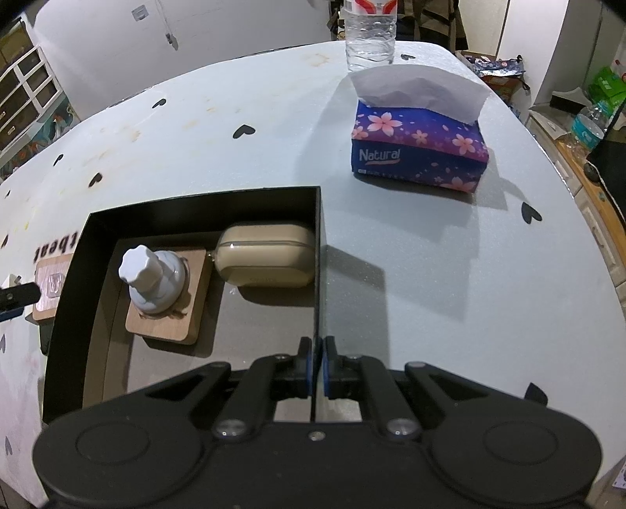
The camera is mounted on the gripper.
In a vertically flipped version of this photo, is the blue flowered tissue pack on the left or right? right
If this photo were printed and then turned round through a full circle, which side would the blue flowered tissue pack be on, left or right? right
